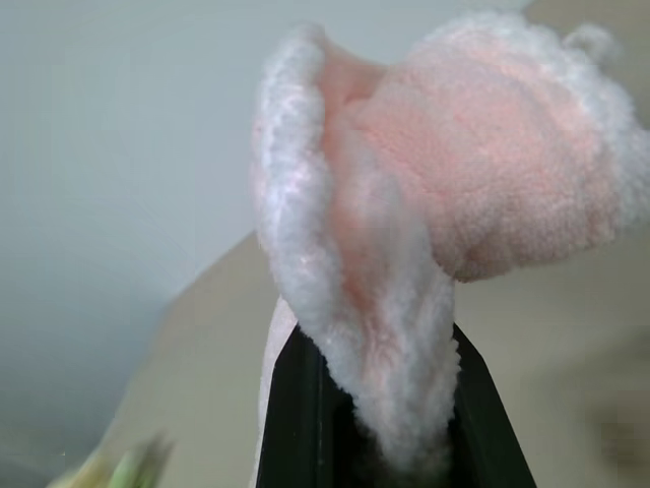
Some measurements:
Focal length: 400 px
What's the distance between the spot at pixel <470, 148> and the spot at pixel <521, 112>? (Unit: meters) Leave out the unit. 0.013
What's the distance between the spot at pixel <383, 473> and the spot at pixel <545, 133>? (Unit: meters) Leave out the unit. 0.063
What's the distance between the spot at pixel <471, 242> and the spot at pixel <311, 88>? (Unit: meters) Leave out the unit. 0.037
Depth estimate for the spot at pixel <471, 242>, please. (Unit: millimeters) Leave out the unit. 68
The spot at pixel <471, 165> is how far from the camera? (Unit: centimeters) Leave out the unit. 7.0
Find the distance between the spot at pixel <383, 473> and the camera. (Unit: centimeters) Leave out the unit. 5.7
